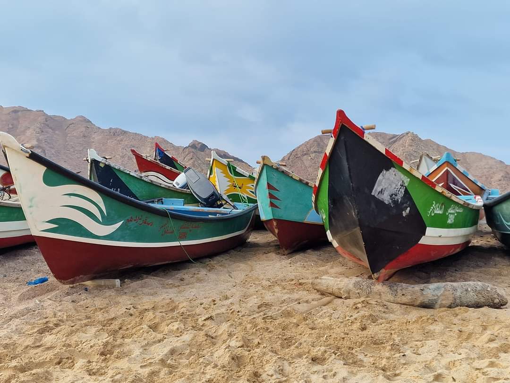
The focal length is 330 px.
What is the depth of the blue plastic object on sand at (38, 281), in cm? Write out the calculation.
Edges: (26, 284), (48, 278)
True size ~ 30.1 cm
Size in pixels = sqrt((48 - 26)**2 + (284 - 278)**2) = 23 px
Depth = focal length * true size / size in pixels = 330 * 30.1 / 23 = 431.9 cm
